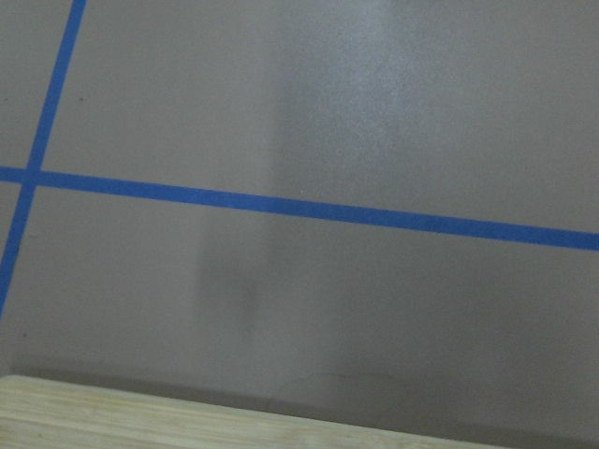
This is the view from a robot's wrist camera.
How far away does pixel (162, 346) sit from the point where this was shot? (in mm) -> The distance between the lens and pixel (162, 346) is 256 millimetres.
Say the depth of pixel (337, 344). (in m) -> Relative to the camera, pixel (337, 344) sits at a depth of 0.249 metres.
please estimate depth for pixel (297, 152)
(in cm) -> The estimated depth of pixel (297, 152) from the camera is 27.4 centimetres.
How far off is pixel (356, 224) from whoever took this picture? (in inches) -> The estimated depth of pixel (356, 224) from the camera is 10.3 inches.
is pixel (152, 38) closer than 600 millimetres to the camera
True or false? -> true
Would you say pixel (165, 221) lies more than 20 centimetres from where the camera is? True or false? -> true
